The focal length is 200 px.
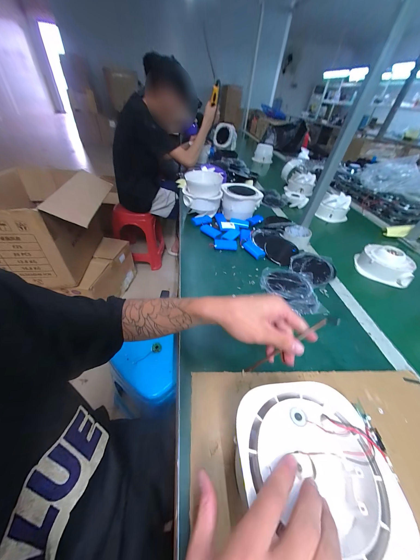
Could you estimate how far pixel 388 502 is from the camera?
176 millimetres

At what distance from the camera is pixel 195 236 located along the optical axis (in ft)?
2.225

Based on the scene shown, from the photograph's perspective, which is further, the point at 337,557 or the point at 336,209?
the point at 336,209

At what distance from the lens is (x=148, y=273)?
1.719m

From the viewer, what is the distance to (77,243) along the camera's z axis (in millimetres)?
1061

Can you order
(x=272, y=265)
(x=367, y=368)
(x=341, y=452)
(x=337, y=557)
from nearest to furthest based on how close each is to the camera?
1. (x=337, y=557)
2. (x=341, y=452)
3. (x=367, y=368)
4. (x=272, y=265)

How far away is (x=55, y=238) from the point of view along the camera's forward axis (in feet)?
2.909

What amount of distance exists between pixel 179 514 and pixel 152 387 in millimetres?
427

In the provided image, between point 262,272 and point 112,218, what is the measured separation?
1.360 m

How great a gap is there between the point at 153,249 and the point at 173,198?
1.347ft

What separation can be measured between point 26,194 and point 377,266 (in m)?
1.700

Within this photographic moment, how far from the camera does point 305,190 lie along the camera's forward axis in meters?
1.107

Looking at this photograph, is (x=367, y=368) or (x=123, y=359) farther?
(x=123, y=359)

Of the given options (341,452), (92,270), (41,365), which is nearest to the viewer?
(341,452)

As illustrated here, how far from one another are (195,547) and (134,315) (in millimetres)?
258

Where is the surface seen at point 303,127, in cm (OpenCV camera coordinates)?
(103.3, -168.9, 225.0)

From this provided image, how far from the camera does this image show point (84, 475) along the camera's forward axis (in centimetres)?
28.6

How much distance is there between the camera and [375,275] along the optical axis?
0.589 m

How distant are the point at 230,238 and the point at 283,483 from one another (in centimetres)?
56.7

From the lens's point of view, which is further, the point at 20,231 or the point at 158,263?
the point at 158,263

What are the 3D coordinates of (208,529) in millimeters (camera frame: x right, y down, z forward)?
(-1, 196, 159)

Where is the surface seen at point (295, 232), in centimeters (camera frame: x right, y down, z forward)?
(29.2, -16.3, 69.2)

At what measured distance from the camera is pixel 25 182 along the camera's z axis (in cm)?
115.2
